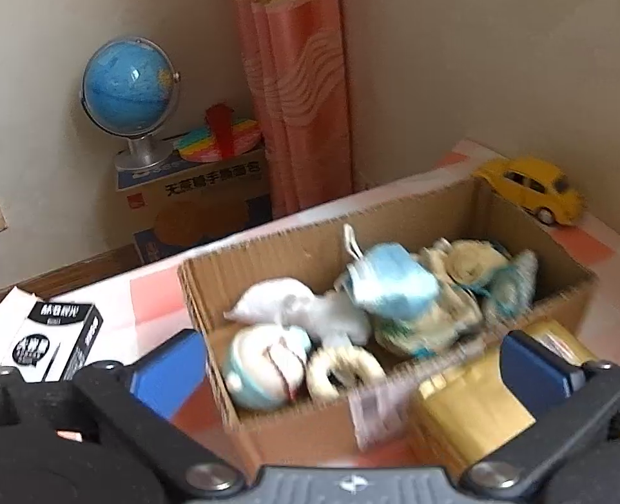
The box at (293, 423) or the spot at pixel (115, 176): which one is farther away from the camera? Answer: spot at pixel (115, 176)
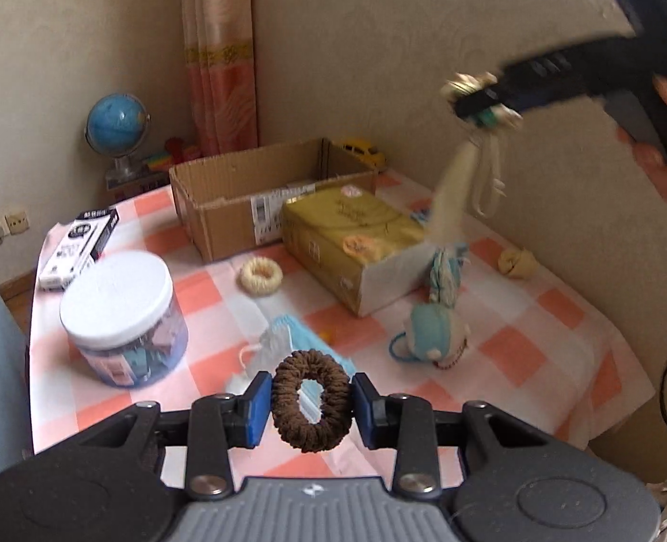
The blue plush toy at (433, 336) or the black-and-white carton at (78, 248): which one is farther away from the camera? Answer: black-and-white carton
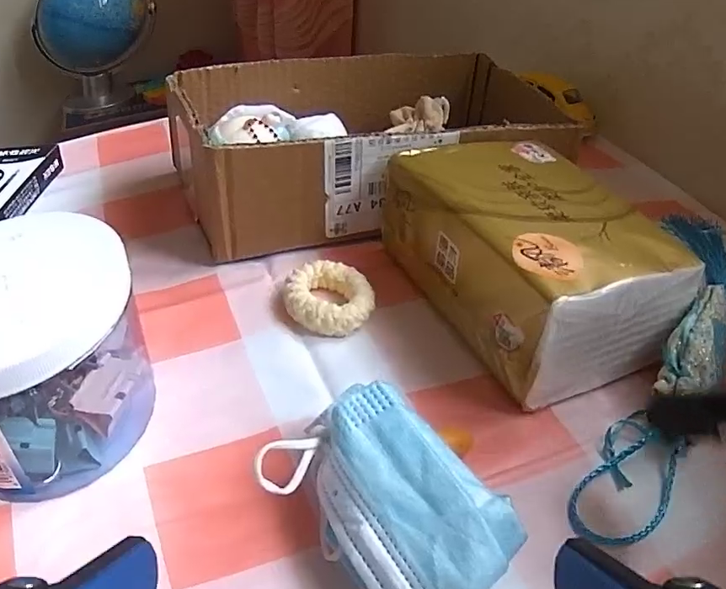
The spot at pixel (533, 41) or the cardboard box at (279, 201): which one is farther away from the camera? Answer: spot at pixel (533, 41)
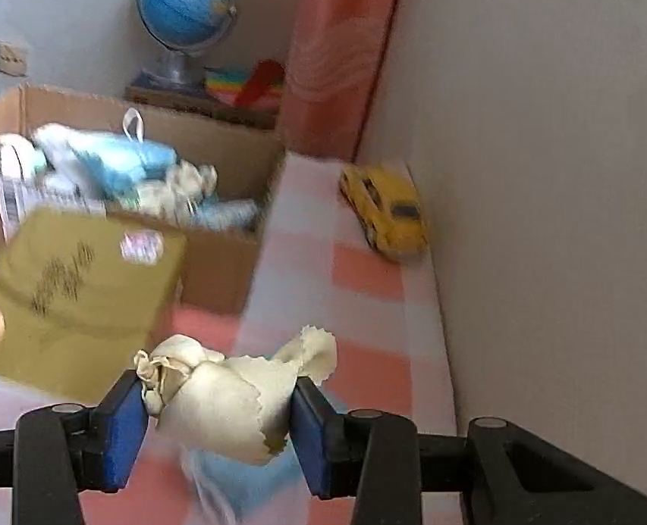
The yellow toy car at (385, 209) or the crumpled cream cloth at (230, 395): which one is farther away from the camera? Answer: yellow toy car
